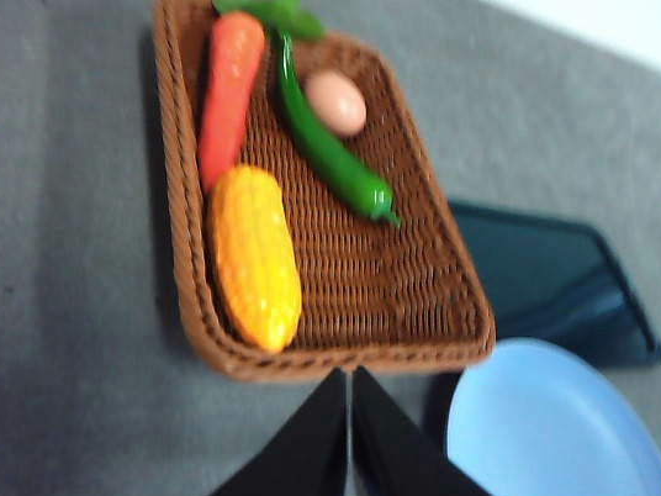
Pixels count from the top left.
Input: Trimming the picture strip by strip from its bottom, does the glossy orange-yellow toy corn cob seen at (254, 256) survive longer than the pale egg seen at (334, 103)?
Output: no
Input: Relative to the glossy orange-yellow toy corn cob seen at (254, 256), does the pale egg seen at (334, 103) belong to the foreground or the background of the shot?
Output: the background
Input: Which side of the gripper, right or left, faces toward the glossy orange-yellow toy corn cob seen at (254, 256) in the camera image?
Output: left
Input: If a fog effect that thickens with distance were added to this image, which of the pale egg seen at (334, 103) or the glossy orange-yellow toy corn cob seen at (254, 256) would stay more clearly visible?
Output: the glossy orange-yellow toy corn cob
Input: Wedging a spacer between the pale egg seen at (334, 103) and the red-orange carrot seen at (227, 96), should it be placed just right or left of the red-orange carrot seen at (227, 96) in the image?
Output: right
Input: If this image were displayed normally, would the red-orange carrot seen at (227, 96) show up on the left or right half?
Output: left
